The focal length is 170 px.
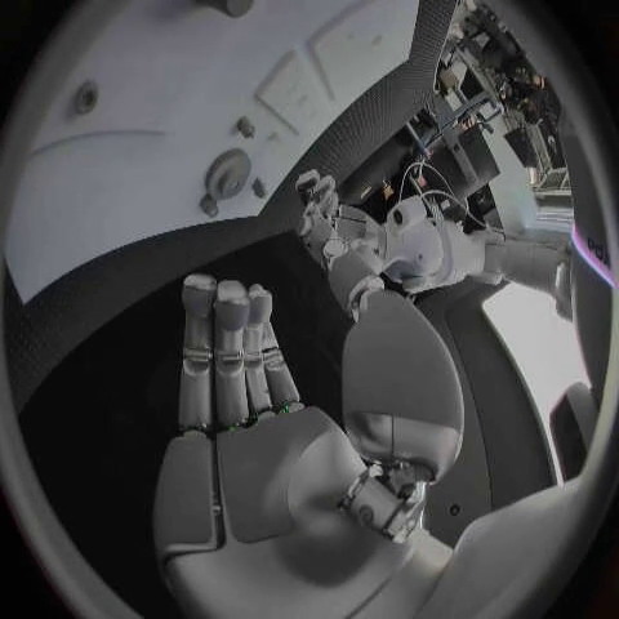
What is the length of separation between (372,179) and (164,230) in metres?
1.545

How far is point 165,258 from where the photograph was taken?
0.676ft

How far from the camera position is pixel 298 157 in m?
0.271

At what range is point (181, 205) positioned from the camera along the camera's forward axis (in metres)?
0.159

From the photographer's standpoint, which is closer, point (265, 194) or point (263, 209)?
point (265, 194)

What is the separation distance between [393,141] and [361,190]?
53.6 cm

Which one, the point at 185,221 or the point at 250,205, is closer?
the point at 185,221

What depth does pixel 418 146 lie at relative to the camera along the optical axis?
2.537ft

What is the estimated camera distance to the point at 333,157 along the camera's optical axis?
0.368 metres

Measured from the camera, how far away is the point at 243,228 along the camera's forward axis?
0.353 meters

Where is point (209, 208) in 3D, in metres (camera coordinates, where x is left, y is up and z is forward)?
(0.118, 0.100, 0.185)

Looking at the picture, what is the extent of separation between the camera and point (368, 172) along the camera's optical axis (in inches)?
44.00

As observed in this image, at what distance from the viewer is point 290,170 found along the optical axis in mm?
294

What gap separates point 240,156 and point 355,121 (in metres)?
0.269

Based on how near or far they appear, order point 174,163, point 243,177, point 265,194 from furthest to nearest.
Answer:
point 265,194
point 243,177
point 174,163

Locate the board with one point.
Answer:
(128,155)

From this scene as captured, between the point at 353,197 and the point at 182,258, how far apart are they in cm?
158.6

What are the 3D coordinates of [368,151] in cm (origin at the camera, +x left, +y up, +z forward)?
(-21.8, 43.0, 47.9)
